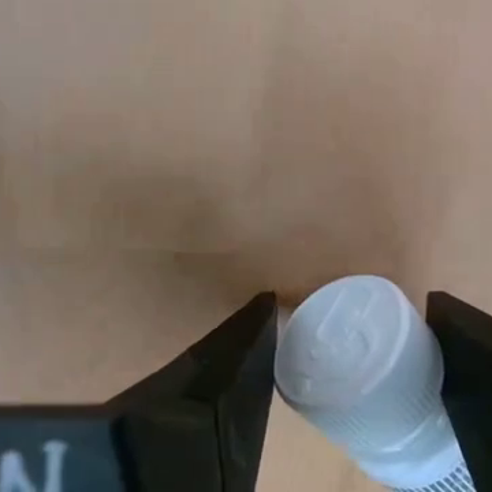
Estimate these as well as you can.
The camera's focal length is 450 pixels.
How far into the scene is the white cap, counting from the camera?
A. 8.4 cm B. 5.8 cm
A.
